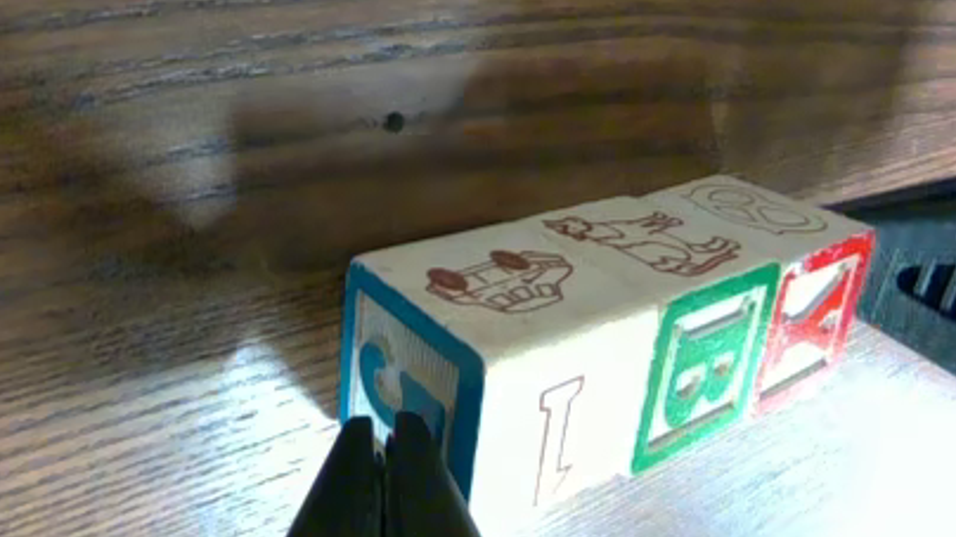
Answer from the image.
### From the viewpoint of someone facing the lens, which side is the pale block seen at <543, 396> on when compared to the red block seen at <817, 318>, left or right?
right

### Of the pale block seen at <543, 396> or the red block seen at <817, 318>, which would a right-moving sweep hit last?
the red block

